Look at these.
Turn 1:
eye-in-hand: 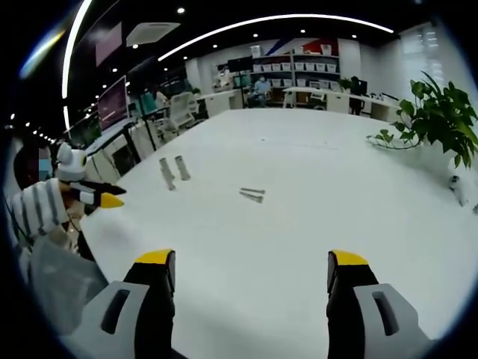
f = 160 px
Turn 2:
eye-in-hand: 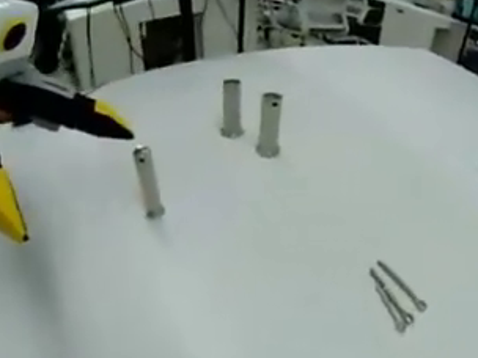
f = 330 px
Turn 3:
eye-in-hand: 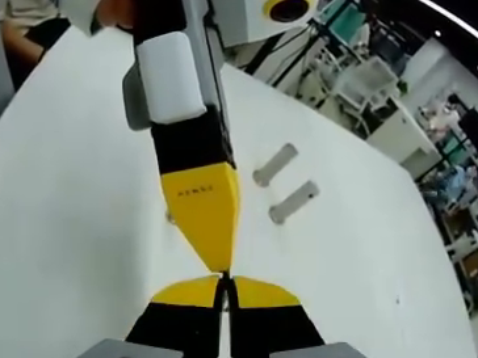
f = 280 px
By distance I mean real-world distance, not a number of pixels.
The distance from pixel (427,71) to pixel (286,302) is 621 centimetres.
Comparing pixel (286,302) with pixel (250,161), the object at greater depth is pixel (250,161).
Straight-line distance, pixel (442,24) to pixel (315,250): 662 centimetres.
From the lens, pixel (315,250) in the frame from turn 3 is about 35 centimetres away.
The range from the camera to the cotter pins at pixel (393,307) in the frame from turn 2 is 20 centimetres.
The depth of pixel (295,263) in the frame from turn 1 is 19 centimetres.
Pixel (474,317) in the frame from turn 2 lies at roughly 19 centimetres from the camera.
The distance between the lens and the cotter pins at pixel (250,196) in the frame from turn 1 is 32 centimetres.
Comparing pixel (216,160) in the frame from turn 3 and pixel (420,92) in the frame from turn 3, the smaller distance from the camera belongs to pixel (216,160) in the frame from turn 3.
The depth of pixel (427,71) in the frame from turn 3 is 443 centimetres.
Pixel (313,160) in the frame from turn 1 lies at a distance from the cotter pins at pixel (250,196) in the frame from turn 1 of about 21 centimetres.
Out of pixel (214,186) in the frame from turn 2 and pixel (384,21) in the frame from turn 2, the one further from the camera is pixel (384,21) in the frame from turn 2.
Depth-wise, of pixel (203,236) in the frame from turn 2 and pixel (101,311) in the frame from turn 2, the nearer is pixel (101,311) in the frame from turn 2.
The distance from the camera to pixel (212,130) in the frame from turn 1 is 72 centimetres.
